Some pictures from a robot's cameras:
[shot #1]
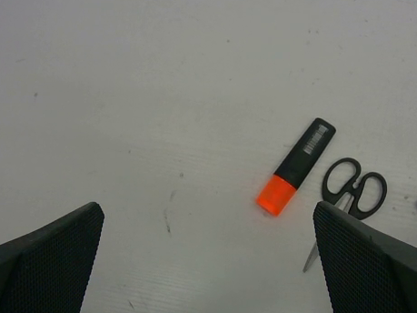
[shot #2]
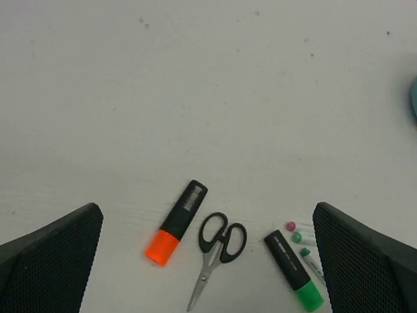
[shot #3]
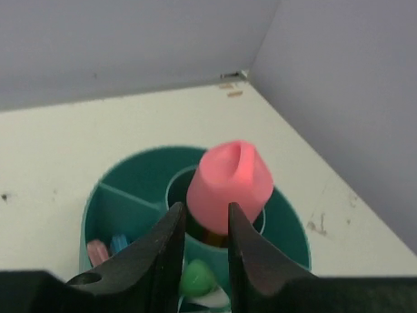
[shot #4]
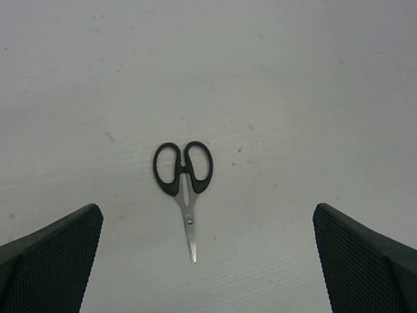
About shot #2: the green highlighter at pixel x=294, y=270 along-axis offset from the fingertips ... 116 mm
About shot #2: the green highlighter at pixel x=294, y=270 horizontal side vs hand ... Right
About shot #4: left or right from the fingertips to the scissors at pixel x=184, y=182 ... Left
